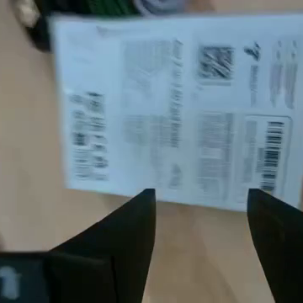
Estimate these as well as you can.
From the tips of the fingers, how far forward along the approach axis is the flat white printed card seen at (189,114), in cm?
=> about 2.0 centimeters
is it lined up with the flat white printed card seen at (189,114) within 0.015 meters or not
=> no
